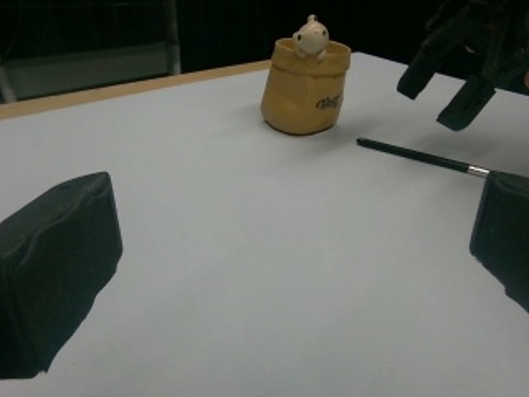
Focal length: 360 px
[request] Starting from the centre of the picture, which direction leads away from the brush seen at x=417, y=154, right or left?
[reply] Left.
[request] Moving sideways, through which edge could the brush seen at x=417, y=154 leave the frame only after the longer trip: left or right?
[reply] Left.
